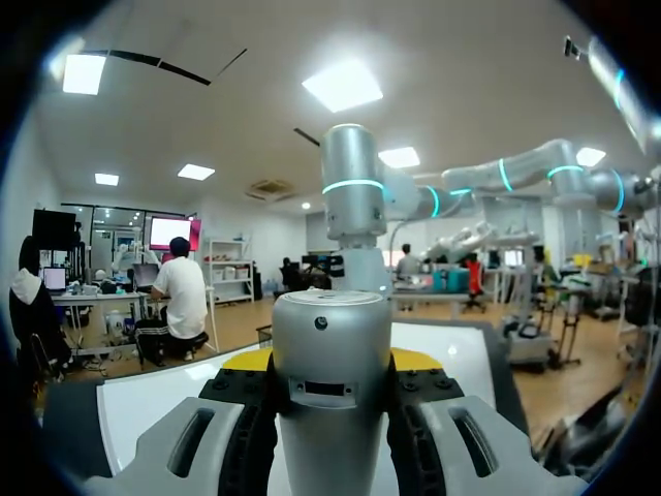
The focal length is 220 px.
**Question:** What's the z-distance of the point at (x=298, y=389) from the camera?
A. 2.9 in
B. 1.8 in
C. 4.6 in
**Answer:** A

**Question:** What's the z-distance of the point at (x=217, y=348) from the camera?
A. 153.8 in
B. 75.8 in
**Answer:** B

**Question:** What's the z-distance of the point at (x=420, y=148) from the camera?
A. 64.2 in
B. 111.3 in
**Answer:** B

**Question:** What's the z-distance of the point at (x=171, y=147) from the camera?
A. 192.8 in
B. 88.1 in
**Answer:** B

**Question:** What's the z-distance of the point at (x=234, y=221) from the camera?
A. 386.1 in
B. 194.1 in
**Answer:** B

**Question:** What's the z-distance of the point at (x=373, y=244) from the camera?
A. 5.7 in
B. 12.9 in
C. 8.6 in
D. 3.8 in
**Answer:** B

